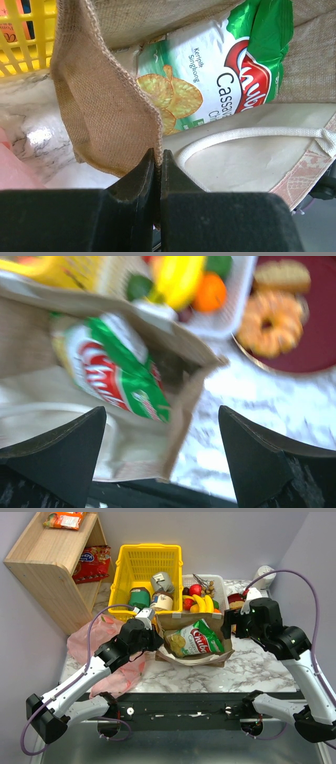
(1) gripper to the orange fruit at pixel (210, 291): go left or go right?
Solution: Right.
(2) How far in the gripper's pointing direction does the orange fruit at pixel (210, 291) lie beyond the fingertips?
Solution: 11.8 inches.
